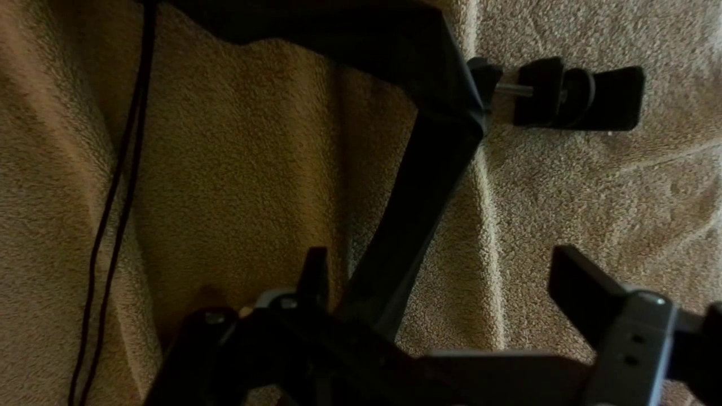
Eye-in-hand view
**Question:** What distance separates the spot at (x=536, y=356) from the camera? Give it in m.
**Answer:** Its depth is about 0.098 metres.

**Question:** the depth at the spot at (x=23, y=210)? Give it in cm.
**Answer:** 26.8 centimetres or so.

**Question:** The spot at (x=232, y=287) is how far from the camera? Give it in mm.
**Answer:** Roughly 308 millimetres.

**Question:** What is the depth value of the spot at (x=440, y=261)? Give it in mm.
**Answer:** It's roughly 344 millimetres from the lens.

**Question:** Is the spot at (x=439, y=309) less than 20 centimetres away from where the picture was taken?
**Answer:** No

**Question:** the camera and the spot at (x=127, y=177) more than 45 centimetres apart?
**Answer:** No

